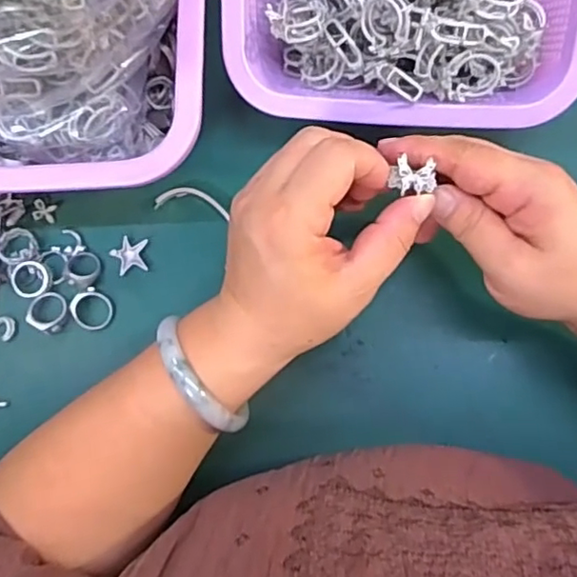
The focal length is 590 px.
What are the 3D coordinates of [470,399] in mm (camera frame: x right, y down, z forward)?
(108, 65, 350)

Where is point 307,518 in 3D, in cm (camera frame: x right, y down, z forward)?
(0.8, 10.2, 26.3)

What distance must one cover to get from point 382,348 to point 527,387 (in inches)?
3.44

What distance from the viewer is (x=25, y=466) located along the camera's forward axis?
0.30 meters

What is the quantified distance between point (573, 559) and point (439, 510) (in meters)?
0.06

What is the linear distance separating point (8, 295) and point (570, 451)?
0.35 meters

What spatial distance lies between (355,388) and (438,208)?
5.01 inches

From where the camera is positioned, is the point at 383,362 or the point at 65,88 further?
the point at 383,362

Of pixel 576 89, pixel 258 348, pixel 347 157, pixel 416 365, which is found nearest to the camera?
pixel 347 157

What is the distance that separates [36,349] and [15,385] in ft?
0.08

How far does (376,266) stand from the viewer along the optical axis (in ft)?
0.88

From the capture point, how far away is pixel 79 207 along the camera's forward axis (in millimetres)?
381

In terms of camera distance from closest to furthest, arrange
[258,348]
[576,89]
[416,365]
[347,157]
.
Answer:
[347,157] < [258,348] < [576,89] < [416,365]

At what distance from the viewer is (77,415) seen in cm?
30.2

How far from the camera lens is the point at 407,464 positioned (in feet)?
1.04

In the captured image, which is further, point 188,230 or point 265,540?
point 188,230

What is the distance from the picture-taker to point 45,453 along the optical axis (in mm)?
296

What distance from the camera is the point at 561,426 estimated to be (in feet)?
1.13

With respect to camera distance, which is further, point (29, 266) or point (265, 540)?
point (29, 266)

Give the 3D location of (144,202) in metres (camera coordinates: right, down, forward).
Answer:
(-0.091, -0.055, 0.375)

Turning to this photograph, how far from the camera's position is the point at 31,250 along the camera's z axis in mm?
375

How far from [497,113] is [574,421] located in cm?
18.1

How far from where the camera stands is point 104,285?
1.218ft
